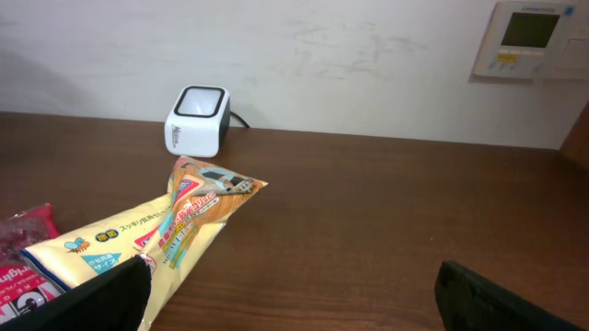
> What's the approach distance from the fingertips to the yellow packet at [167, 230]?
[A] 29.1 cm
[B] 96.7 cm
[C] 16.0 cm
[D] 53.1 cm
[C] 16.0 cm
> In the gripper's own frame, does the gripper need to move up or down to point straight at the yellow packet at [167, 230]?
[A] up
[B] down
[B] down
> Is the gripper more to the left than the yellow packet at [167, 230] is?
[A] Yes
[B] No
[B] No
